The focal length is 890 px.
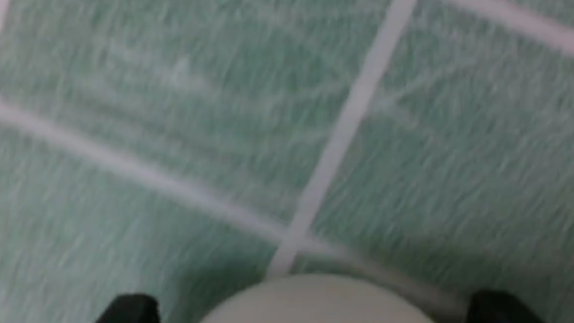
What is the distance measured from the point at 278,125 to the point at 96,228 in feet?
0.094

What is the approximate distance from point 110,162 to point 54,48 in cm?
1.6

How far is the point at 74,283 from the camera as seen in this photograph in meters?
0.123

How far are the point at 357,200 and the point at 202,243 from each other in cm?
2.2

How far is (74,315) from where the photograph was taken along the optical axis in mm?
124

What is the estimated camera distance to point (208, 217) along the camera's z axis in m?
0.118

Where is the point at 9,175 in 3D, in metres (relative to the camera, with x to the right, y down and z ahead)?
(-0.037, 0.002, 0.120)

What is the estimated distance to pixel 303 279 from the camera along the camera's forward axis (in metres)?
0.108

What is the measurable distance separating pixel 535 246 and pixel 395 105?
26mm

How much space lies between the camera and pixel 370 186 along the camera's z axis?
115mm

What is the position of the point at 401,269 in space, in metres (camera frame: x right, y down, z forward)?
(0.015, 0.014, 0.118)

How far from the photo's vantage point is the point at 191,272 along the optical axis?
12.1 cm

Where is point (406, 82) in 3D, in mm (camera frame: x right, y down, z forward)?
(15, -10, 111)

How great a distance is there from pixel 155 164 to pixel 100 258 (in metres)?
0.016

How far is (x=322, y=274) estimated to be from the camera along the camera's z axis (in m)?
0.119

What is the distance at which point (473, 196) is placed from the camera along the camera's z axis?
114 millimetres

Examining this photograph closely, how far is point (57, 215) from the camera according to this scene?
4.74 inches
